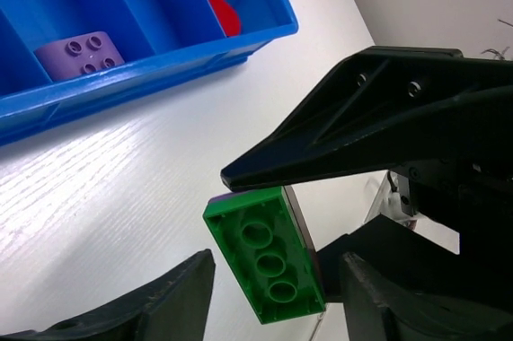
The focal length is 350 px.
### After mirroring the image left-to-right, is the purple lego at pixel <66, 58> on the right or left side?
right

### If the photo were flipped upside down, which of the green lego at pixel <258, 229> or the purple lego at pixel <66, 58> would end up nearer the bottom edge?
the purple lego

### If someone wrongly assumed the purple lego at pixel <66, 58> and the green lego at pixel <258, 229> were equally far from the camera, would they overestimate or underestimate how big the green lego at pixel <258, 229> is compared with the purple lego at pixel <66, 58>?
overestimate

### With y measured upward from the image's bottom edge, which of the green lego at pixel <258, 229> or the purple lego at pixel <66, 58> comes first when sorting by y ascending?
the green lego

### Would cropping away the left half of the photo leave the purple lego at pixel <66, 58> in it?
no

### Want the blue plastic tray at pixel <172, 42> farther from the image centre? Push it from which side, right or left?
right

